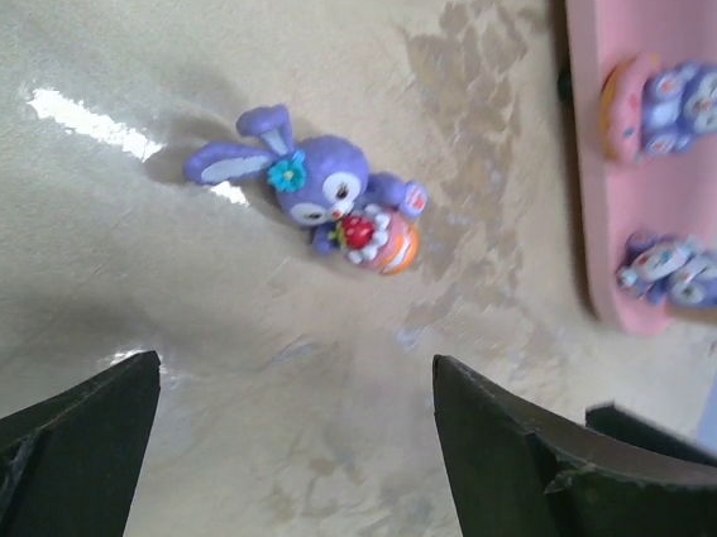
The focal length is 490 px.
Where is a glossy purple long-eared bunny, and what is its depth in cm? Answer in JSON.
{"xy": [321, 180], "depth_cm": 17.2}
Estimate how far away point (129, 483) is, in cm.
12.7
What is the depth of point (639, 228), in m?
0.325
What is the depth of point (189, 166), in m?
0.153
